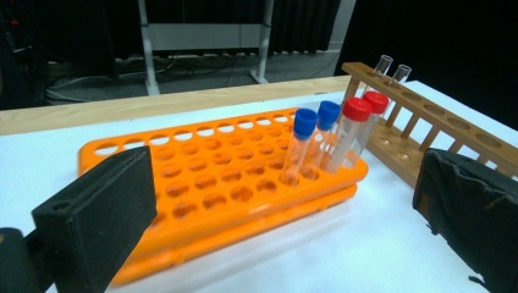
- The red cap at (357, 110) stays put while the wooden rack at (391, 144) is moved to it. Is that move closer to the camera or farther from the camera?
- Closer
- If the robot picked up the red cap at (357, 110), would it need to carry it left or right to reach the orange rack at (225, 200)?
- Left
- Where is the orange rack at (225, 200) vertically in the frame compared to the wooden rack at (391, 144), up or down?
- Down
